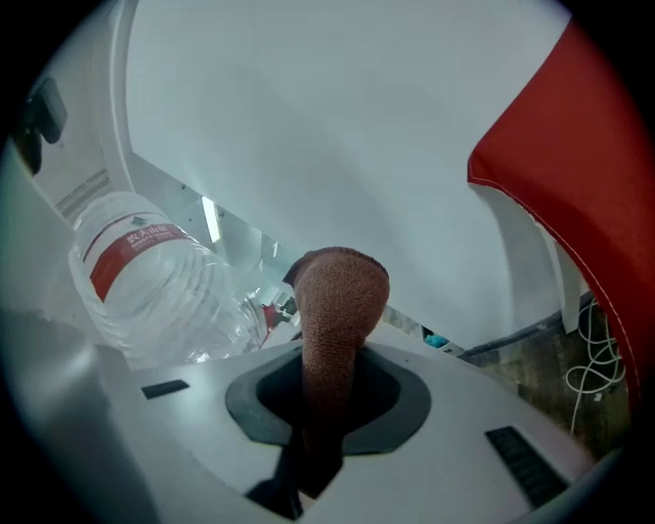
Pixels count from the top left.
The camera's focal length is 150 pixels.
Looking at this photo, what's the depth of the surface at [404, 274]? Answer: 35.9 cm
Looking at this photo, what's the depth of the surface at [407, 138]? Answer: 17.9 cm
Looking at this photo, what's the depth of the surface at [398, 220]? Answer: 27.6 cm
Looking at this photo, what's the depth of the surface at [370, 143]? Answer: 20.4 cm
Looking at this photo, what's the depth of the surface at [319, 169]? Answer: 26.0 cm
Looking at this photo, what's the depth of the surface at [464, 311]? Answer: 36.7 cm
Estimate how far the surface at [370, 143] lies from the surface at [239, 189] in the physical scene. Answer: 33.8 cm
